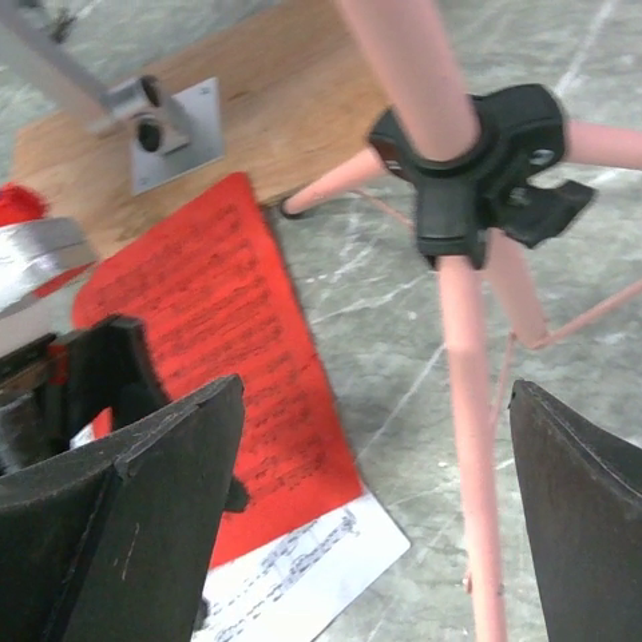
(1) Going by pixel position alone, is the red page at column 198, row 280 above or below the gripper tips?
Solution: above
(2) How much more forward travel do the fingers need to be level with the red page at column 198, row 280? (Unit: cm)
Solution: around 26.3 cm
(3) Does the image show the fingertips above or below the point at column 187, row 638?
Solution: above
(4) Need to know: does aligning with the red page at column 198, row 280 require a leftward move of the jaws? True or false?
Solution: true
